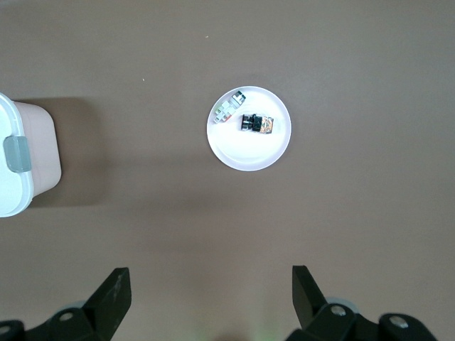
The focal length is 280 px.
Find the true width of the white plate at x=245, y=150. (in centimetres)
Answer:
I'd estimate 18.5 centimetres.
